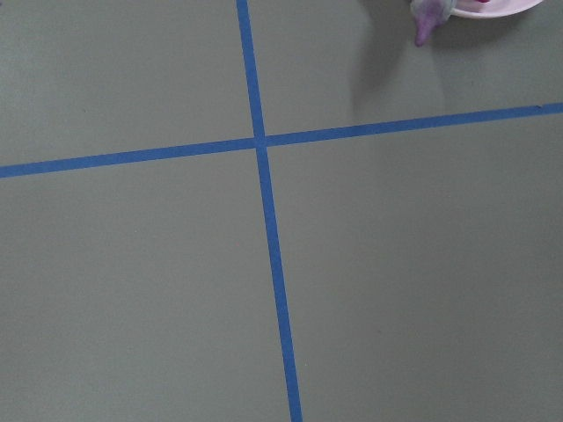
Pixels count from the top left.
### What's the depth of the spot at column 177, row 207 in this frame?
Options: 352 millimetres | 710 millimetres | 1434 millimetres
352 millimetres

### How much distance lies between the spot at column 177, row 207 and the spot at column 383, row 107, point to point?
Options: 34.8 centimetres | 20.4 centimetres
20.4 centimetres

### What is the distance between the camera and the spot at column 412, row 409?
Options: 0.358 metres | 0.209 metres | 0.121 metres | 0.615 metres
0.358 metres

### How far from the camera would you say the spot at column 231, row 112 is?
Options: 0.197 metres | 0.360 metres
0.360 metres

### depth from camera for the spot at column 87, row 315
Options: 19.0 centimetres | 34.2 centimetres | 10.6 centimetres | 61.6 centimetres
34.2 centimetres

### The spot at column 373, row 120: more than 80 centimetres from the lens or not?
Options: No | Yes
No

